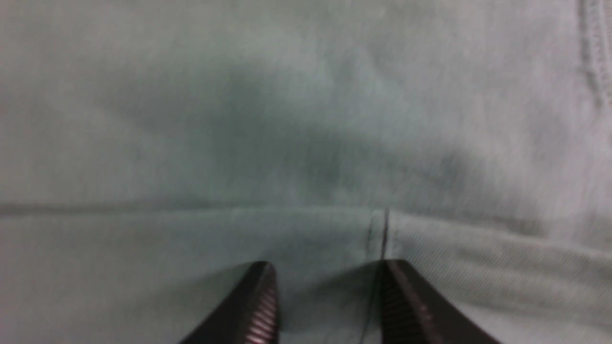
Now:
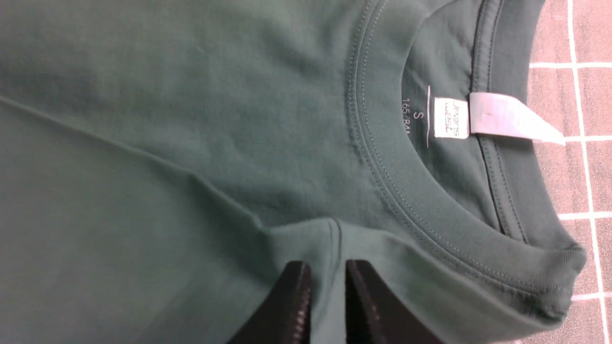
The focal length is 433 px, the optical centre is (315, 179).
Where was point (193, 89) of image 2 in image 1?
out of view
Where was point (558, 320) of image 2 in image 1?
out of view
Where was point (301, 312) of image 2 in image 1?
on the gripper
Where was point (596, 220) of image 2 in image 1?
out of view
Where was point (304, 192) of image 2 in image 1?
[488, 154]
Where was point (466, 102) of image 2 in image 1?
out of view
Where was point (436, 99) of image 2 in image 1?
out of view
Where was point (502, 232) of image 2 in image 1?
out of view
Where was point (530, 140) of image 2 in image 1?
out of view
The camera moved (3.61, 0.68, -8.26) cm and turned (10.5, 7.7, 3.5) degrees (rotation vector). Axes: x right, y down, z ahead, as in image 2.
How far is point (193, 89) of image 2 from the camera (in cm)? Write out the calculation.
In image 1: out of view, so can't triangulate
Depth ≈ 20.5 cm
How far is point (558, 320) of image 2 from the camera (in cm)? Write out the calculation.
In image 1: out of view, so can't triangulate
Depth ≈ 21.1 cm
